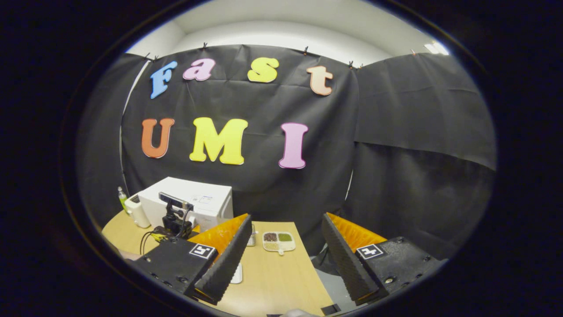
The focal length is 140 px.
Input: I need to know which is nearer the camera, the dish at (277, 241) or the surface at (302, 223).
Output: The dish at (277, 241)
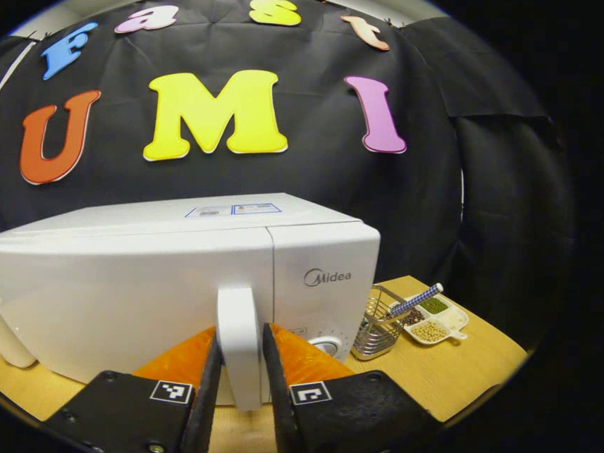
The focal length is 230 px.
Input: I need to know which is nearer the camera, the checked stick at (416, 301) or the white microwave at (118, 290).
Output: The white microwave
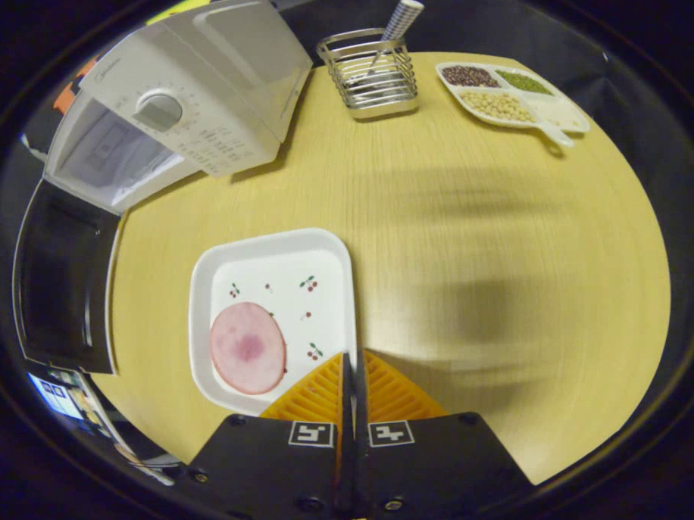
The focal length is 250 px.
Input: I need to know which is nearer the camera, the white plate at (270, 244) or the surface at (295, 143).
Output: The white plate at (270, 244)
